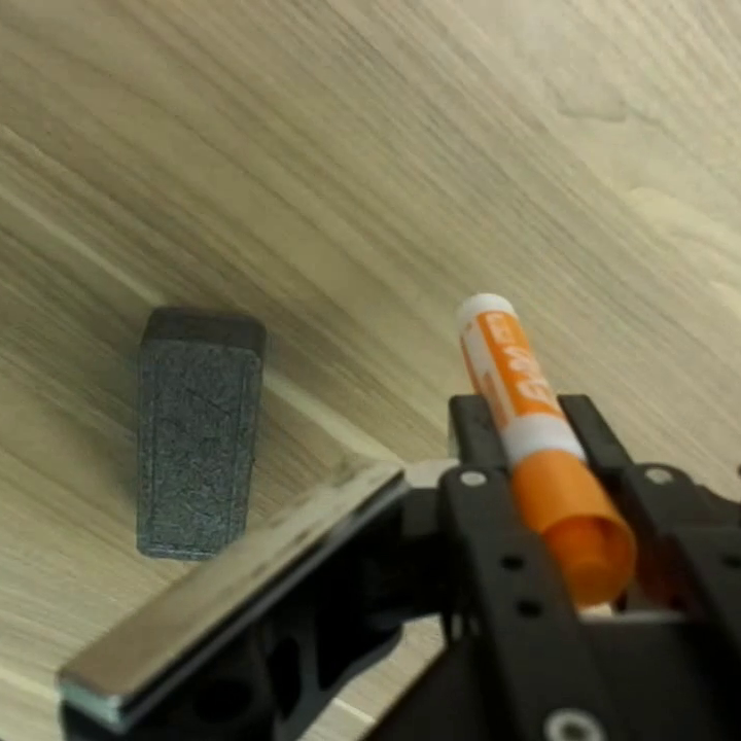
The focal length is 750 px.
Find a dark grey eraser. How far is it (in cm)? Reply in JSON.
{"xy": [203, 346], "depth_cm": 31.4}
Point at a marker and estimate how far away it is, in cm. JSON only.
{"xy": [564, 505], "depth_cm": 12.4}
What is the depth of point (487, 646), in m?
0.08
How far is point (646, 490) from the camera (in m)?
0.12
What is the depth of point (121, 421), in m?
0.37
